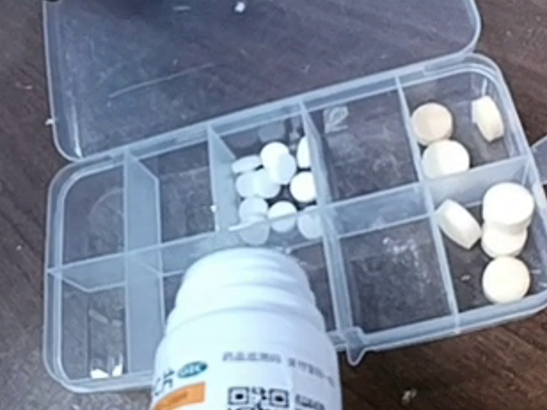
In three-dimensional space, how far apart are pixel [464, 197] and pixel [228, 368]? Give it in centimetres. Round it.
8 centimetres
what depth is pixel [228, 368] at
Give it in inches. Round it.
3 inches
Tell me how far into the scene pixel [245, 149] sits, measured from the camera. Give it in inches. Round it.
7 inches
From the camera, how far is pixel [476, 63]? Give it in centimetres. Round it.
15 centimetres
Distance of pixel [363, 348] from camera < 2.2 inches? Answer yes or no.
no
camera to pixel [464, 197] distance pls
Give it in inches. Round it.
5 inches
